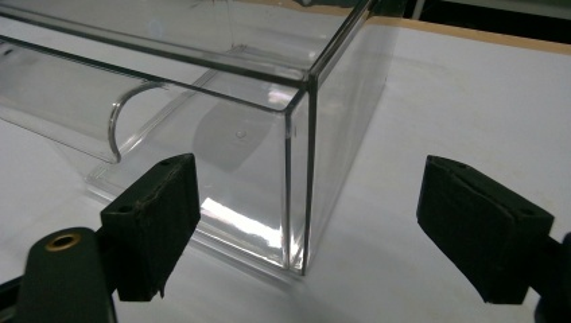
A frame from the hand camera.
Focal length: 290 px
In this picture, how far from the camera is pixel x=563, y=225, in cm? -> 16.3
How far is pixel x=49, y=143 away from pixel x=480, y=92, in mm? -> 340
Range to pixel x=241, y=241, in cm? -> 15.9
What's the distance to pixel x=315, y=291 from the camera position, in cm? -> 14.2
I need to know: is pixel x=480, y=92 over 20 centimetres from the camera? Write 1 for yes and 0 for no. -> 1
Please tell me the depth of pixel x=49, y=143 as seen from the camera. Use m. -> 0.211
